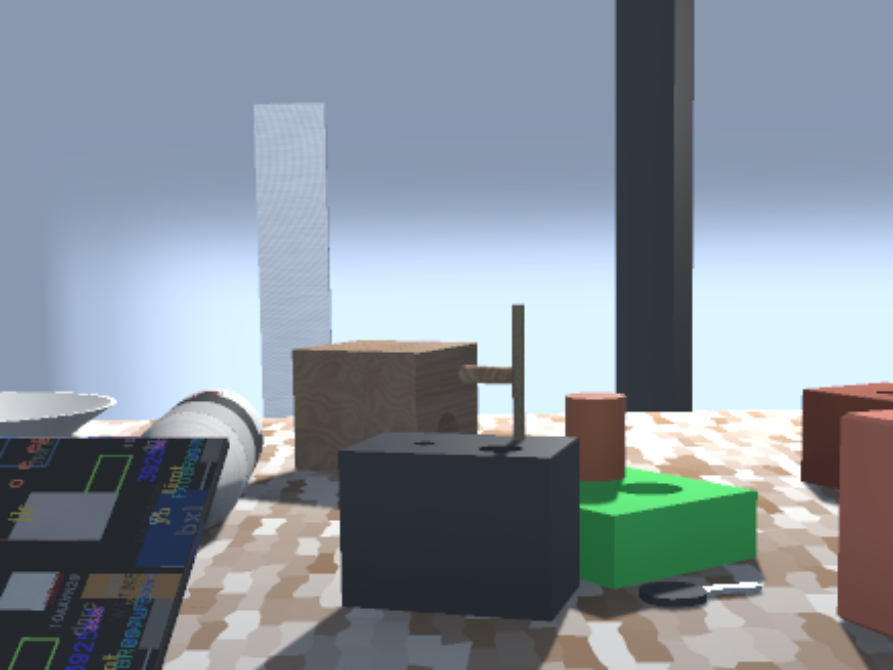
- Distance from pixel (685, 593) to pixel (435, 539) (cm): 9
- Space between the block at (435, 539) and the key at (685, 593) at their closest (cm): 2
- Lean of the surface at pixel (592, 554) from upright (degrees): 0
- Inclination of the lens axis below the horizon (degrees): 4
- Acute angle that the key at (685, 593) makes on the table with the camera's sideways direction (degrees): 14
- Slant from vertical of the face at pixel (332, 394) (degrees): 0
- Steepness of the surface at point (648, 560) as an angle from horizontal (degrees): 90
